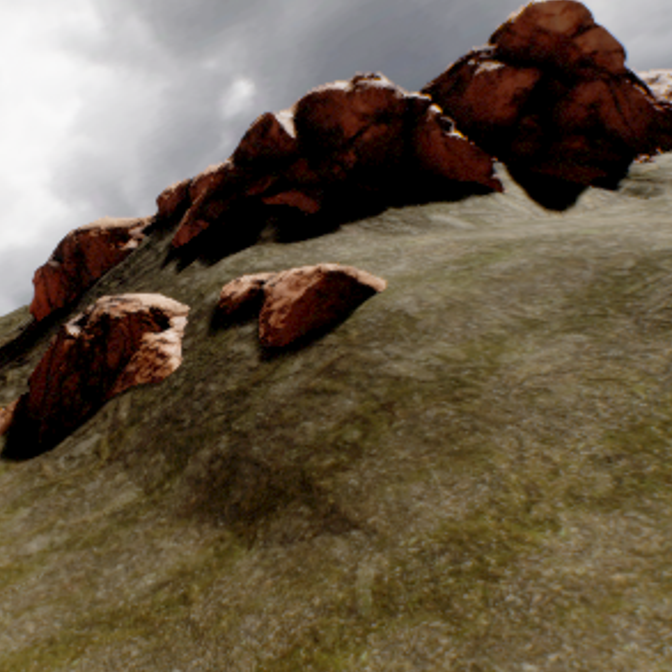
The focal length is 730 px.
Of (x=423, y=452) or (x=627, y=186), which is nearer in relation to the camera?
(x=423, y=452)

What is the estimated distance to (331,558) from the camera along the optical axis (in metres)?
10.4

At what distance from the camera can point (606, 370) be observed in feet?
43.2

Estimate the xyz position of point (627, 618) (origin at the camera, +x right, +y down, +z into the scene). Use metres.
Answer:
(2.87, 2.91, 8.47)

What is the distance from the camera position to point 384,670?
8.30 metres

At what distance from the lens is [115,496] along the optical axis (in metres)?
14.6

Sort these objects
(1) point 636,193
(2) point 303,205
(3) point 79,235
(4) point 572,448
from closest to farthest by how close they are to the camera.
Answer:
(4) point 572,448 < (2) point 303,205 < (1) point 636,193 < (3) point 79,235

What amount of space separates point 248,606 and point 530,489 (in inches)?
163

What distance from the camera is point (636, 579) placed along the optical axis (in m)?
9.03

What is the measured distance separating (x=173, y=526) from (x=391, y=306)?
647cm

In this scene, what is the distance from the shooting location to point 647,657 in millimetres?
7972

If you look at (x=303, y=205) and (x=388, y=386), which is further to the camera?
(x=303, y=205)

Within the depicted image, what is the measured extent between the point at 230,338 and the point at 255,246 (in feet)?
21.2

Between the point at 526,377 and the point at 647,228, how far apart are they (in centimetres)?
729

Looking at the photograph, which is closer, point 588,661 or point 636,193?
point 588,661

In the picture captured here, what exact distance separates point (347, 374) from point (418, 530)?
4.53 metres

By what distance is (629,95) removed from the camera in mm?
32659

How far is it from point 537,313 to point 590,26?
2191cm

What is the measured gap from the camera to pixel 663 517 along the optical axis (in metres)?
10.1

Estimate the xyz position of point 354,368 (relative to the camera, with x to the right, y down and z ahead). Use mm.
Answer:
(217, 609, 14458)

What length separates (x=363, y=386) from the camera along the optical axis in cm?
1391

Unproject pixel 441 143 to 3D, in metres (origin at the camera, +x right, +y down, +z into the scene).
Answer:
(3.35, -6.66, 26.44)

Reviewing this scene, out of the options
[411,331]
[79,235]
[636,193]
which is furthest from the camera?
[79,235]
